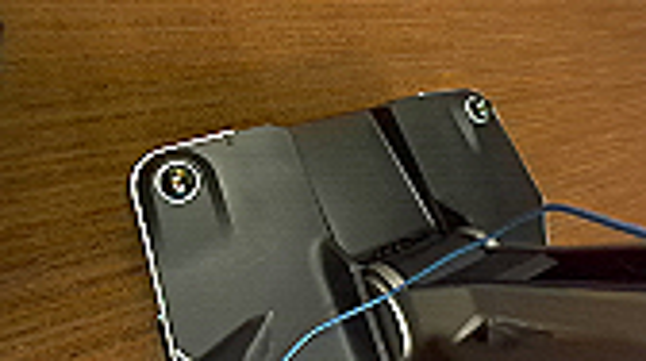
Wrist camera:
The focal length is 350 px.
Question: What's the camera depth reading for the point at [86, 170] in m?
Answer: 0.678 metres

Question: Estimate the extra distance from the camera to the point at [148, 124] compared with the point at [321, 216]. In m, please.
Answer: 0.261 metres

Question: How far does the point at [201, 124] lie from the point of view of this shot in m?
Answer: 0.729 metres

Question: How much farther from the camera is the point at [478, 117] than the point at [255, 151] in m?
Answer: 0.152 metres

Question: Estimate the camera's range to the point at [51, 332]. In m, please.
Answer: 0.598 metres

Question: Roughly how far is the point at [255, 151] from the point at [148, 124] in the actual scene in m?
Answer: 0.385 metres

